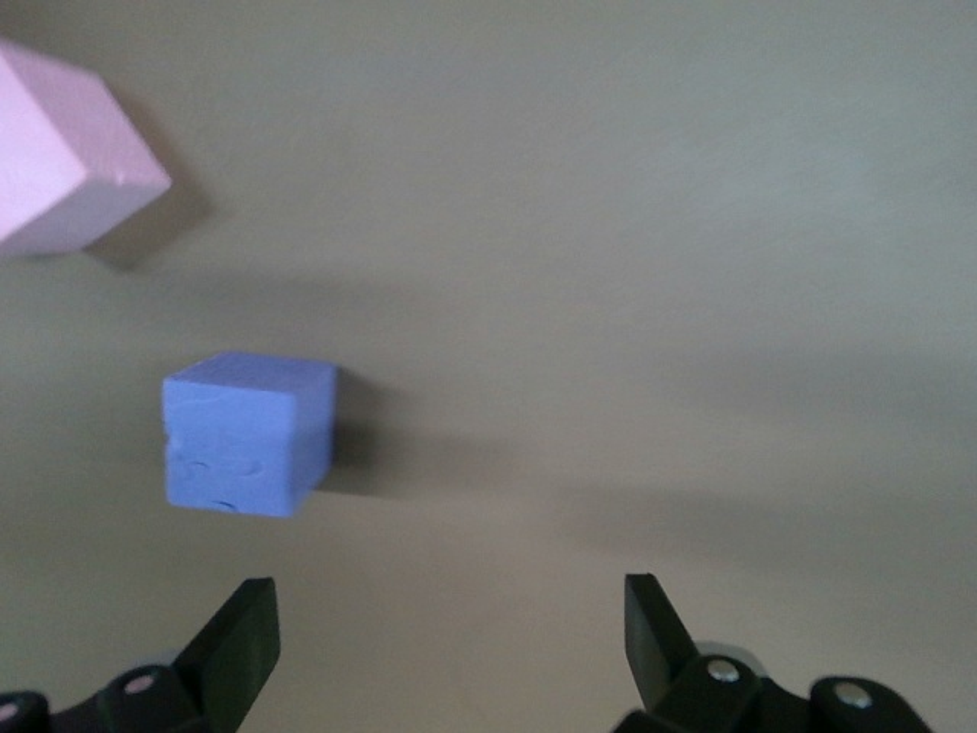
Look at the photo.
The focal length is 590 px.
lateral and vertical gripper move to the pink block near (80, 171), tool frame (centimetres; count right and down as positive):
-14.6, -12.7
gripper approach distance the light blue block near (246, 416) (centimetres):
8.9
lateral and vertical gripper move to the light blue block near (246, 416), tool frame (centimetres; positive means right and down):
-9.2, -3.0
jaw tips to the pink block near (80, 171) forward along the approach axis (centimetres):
7.6
